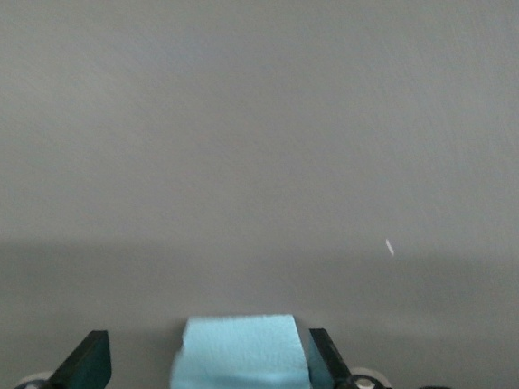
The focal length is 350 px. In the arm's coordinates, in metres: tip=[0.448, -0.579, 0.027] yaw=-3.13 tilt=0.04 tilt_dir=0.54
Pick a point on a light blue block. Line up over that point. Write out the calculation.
Light blue block: pixel (242, 376)
Going straight down, the gripper lands at: (214, 334)
Gap right in the picture: about 0.015 m
Gap up in the picture: about -0.013 m
Picture right, in the arm's axes = (cos(yaw), sin(yaw)) = (cos(-3.13), sin(-3.13)) = (-1.000, -0.012)
Picture up, in the arm's axes = (-sin(yaw), cos(yaw)) = (0.012, -1.000)
Move = gap right * picture right + gap up * picture up = 0.015 * (-1.000, -0.012) + (-0.013) * (0.012, -1.000) = (-0.015, 0.013) m
New position = tip + move = (0.448, -0.579) + (-0.015, 0.013) = (0.433, -0.566) m
Distance to move = sqrt((-0.015)^2 + 0.013^2) = 0.01985 m
Lined up before the move (within 0.02 m)? 0.01985 < 0.02, so yes
